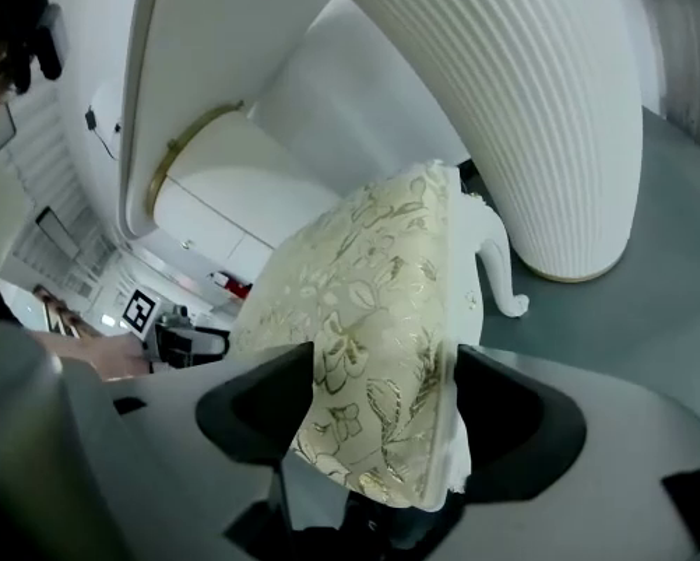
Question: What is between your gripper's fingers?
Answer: a cream and gold floral padded seat

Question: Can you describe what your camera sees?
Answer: A tilted view shows a floral upholstered seat with a curved white leg between black gripper fingers, with a ribbed white column, white cabinets, a grey floor and a person's hand near another device on the left.

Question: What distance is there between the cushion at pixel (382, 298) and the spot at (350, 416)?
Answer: Around 5.7 centimetres

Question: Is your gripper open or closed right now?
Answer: Your question has a clear answer: my gripper is open, with its fingers spread apart.

